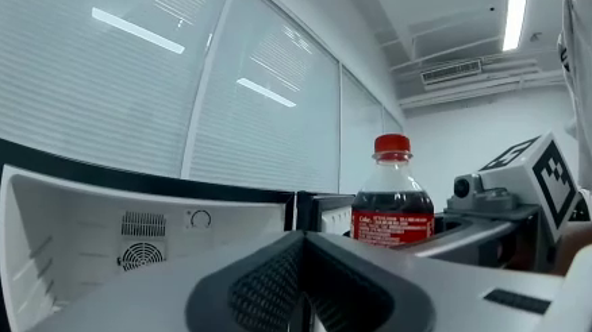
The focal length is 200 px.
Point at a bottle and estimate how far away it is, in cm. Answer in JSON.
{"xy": [393, 201], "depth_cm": 13.1}
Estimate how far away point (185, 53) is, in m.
0.73
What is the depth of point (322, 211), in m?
0.34
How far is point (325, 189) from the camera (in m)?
1.33
